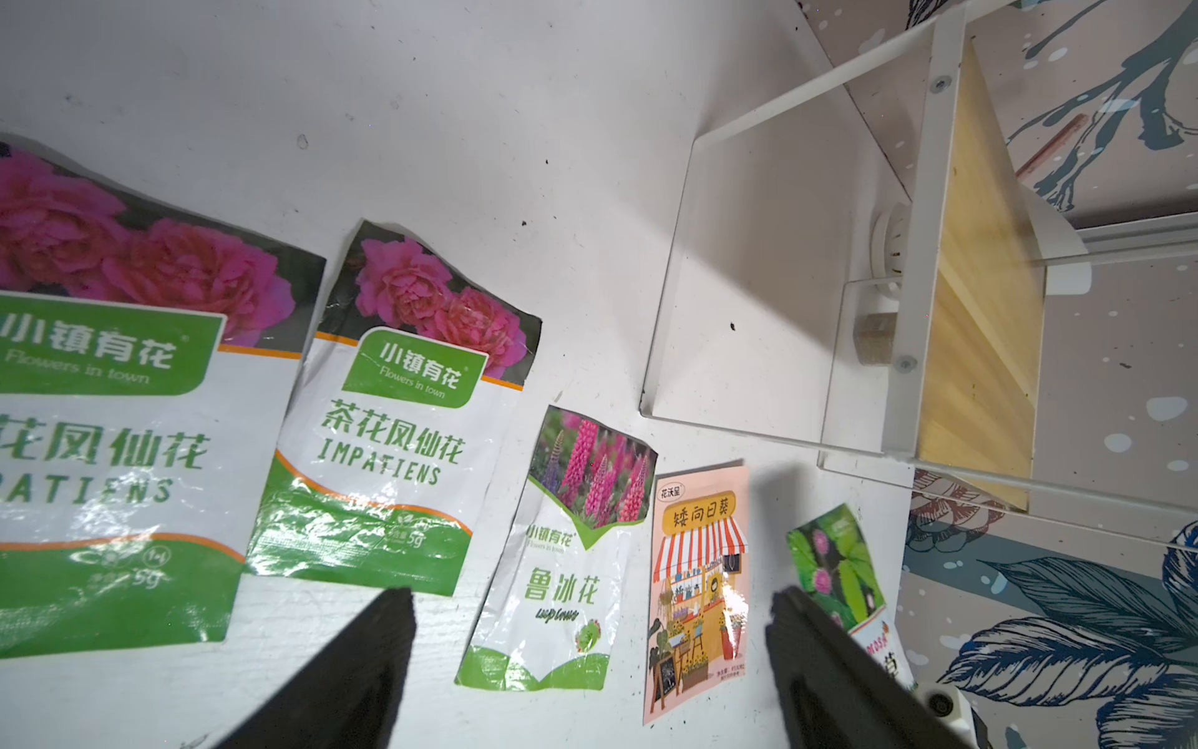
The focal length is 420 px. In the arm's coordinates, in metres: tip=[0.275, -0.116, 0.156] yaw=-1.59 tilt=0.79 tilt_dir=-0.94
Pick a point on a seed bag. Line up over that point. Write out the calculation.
Seed bag: at (156, 308)
Going straight down, the gripper lands at: (412, 472)
Gap right in the image ≈ -0.086 m
Gap up in the image ≈ 0.070 m
Image right, in the arm's axes = (cos(yaw), sin(yaw)) = (cos(-1.59), sin(-1.59)) = (-0.019, -1.000)
Image up, in the arm's axes = (-sin(yaw), cos(yaw)) = (1.000, -0.019)
Move = gap right * image right + gap up * image up = -0.086 * (-0.019, -1.000) + 0.070 * (1.000, -0.019) = (0.072, 0.085) m
Goal = tip + move = (0.275, -0.116) + (0.072, 0.085) = (0.347, -0.031) m
Length of the move = sqrt(0.072^2 + 0.085^2) = 0.111 m
Lined up before the move (within 0.02 m)? 0.111 >= 0.02, so no
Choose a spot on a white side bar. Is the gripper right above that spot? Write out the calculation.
White side bar: at (905, 391)
Going straight down, the gripper lands at: (412, 472)
Gap right in the image ≈ 0.149 m
Gap up in the image ≈ 0.038 m
Image right, in the arm's axes = (cos(yaw), sin(yaw)) = (cos(-1.59), sin(-1.59)) = (-0.019, -1.000)
Image up, in the arm's axes = (-sin(yaw), cos(yaw)) = (1.000, -0.019)
Move = gap right * image right + gap up * image up = 0.149 * (-0.019, -1.000) + 0.038 * (1.000, -0.019) = (0.035, -0.150) m
Goal = tip + move = (0.275, -0.116) + (0.035, -0.150) = (0.310, -0.266) m
Length of the move = sqrt(0.035^2 + (-0.150)^2) = 0.154 m
Lined up (within 0.02 m)? 0.154 >= 0.02, so no
